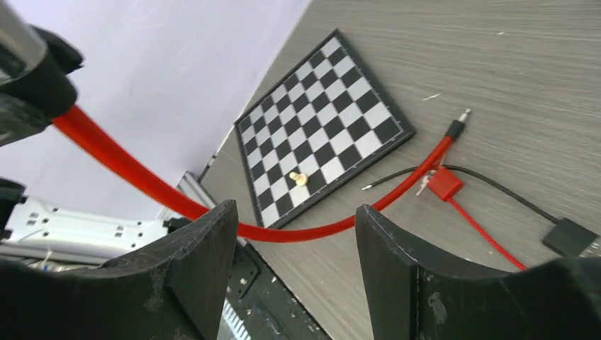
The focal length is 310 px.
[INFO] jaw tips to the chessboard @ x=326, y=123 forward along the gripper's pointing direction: 32.9 centimeters
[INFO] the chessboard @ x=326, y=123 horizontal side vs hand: right
